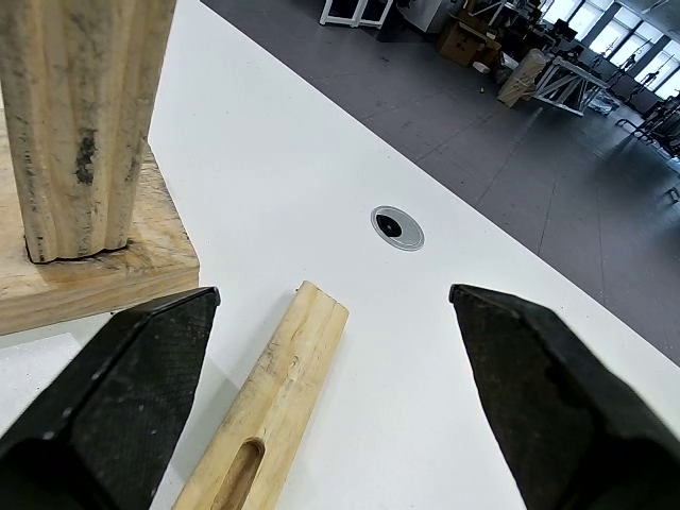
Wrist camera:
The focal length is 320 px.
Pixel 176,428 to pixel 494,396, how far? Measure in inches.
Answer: 2.9
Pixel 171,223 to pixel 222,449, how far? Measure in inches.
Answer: 4.6
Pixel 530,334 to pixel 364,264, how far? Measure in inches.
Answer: 8.2
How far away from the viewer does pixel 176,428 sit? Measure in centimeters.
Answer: 7.7
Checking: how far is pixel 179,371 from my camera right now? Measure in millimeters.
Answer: 77
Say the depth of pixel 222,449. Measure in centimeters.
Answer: 13.0
